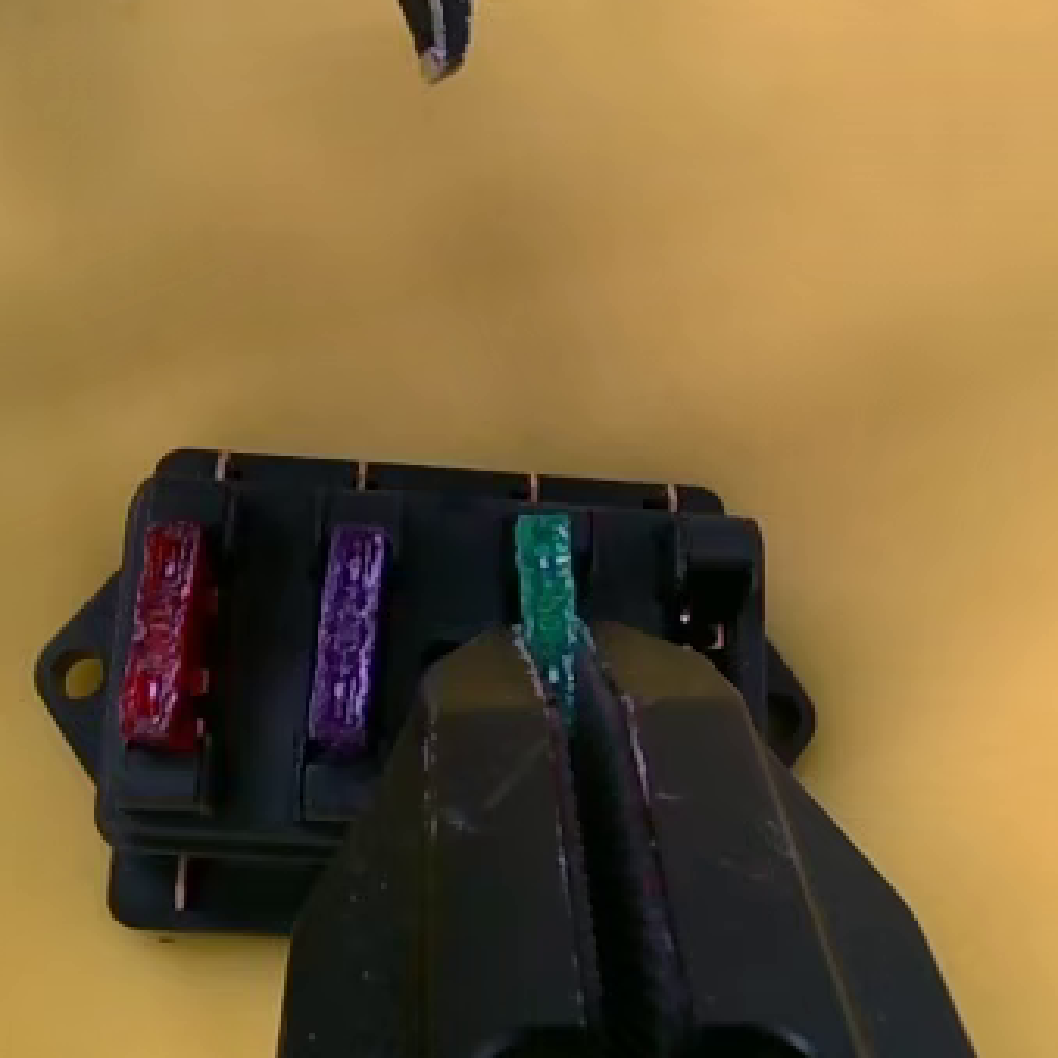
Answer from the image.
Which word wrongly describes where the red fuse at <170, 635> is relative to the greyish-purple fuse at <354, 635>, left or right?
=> right
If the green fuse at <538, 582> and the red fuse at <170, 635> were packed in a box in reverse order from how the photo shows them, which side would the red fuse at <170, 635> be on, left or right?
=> right
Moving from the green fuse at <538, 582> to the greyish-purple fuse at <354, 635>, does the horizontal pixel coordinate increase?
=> no
